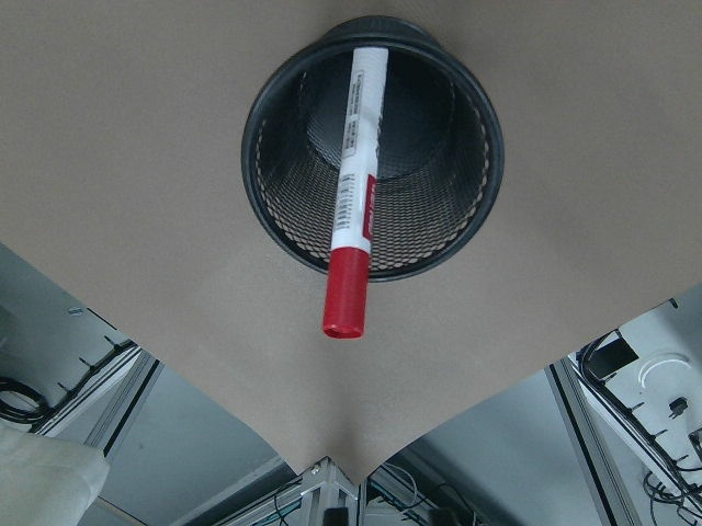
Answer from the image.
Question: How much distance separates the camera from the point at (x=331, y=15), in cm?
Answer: 24.9 cm from the camera.

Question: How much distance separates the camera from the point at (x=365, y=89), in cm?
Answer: 19.3 cm from the camera.

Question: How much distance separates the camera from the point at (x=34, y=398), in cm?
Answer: 145.7 cm from the camera.

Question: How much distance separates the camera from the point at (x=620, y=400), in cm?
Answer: 144.4 cm from the camera.

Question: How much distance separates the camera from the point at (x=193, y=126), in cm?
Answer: 28.2 cm from the camera.

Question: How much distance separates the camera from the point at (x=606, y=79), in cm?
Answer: 25.7 cm from the camera.

